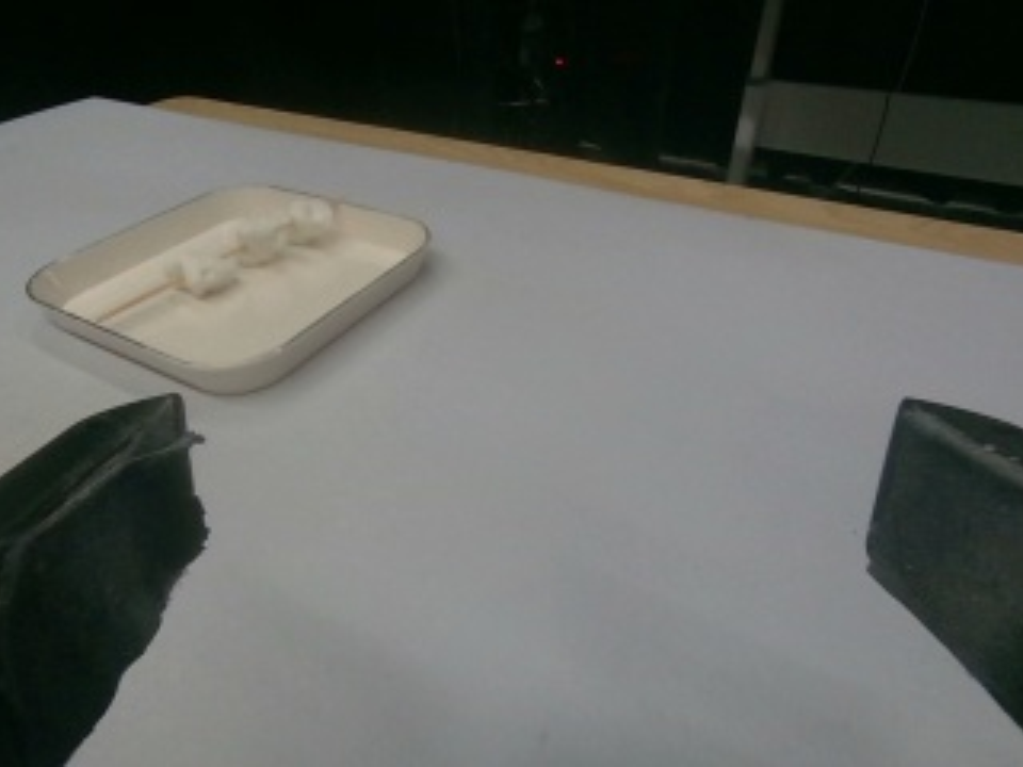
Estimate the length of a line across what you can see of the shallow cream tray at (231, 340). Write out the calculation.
Real size ≈ 15.4 cm
Edge pixels: (106, 348), (394, 218)
Size in the image = √((394 − 106)² + (348 − 218)²) = 316 px
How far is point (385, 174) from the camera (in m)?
0.463
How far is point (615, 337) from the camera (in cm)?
29.7
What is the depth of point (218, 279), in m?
0.339
